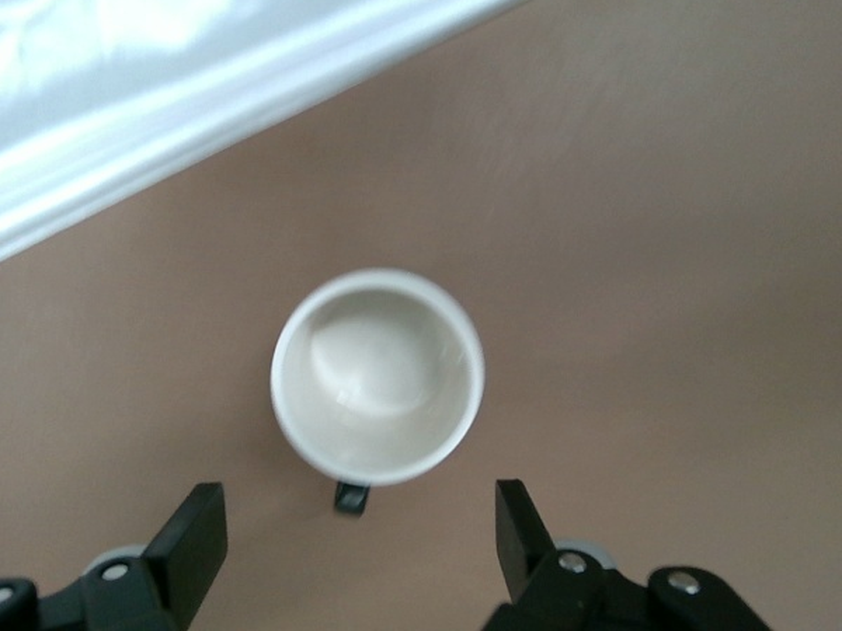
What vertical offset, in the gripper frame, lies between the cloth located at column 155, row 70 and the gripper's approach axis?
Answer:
17.1 cm up
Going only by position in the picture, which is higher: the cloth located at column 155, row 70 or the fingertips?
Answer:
the cloth located at column 155, row 70
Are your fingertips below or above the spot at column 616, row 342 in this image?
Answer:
below
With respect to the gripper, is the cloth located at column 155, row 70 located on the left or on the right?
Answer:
left
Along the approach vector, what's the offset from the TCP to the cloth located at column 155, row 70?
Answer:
16.5 cm
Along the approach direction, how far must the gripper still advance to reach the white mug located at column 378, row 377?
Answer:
14.8 cm
